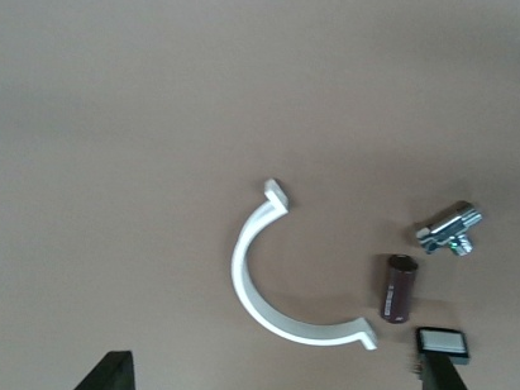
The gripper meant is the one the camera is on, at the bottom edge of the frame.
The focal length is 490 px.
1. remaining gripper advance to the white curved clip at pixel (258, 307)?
About 31.7 cm
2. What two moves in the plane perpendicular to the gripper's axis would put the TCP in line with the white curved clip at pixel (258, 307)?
Left: 4.0 cm; down: 7.7 cm
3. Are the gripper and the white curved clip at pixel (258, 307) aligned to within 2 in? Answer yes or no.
No
